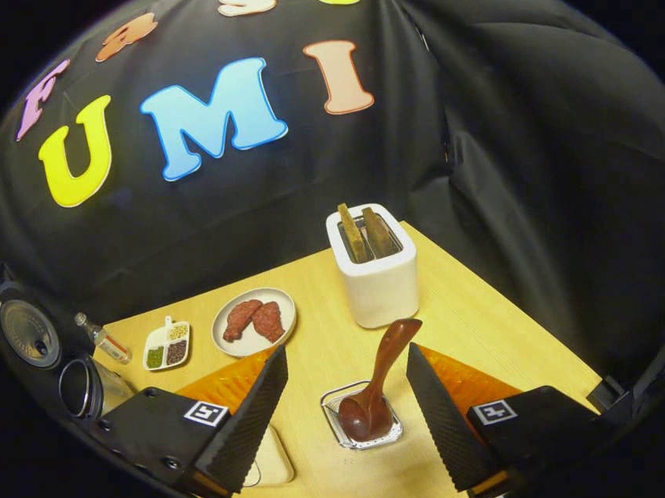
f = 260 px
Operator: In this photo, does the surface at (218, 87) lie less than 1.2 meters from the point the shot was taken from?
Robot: Yes.
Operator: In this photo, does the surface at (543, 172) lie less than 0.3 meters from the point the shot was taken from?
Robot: No.
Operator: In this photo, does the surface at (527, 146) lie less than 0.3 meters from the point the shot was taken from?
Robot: No.
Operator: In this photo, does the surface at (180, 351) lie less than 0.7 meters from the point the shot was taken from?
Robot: Yes.
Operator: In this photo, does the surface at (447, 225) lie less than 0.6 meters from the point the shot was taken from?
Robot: No.
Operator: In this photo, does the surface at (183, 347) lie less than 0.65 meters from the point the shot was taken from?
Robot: Yes.
